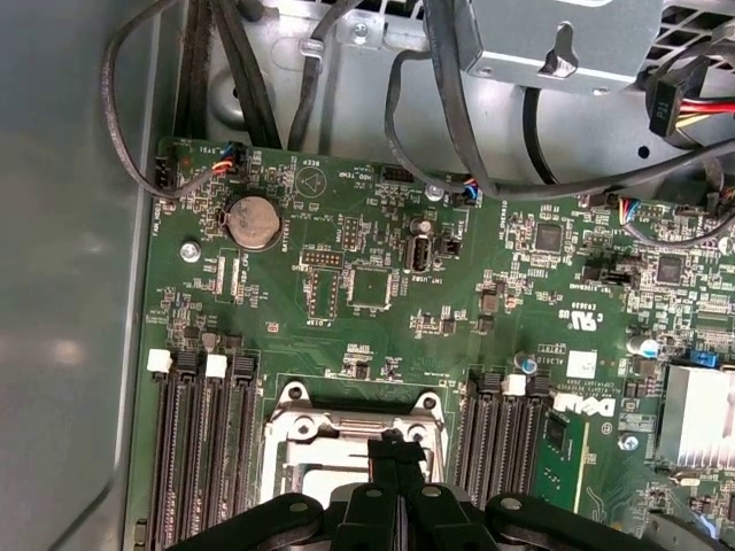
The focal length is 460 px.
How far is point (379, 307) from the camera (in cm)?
18.7
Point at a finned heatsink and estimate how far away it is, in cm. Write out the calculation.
Position in the image: (694, 412)
Endpoints: (695, 467), (704, 368)
Span in the image = sqrt((704 - 695)**2 + (467 - 368)**2) = 99 px
True span ~ 4.2 cm
Depth = focal length * true span / span in the image = 460 * 4.2 / 99 = 19.5 cm
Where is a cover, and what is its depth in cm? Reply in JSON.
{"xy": [301, 426], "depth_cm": 18.0}
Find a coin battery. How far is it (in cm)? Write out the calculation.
Position in the image: (252, 222)
Endpoints: (234, 203), (271, 240)
Span in the image = sqrt((271 - 234)**2 + (240 - 203)**2) = 52 px
True span ~ 2.0 cm
Depth = focal length * true span / span in the image = 460 * 2.0 / 52 = 17.7 cm
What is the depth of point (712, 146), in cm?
17.5
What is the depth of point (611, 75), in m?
0.108
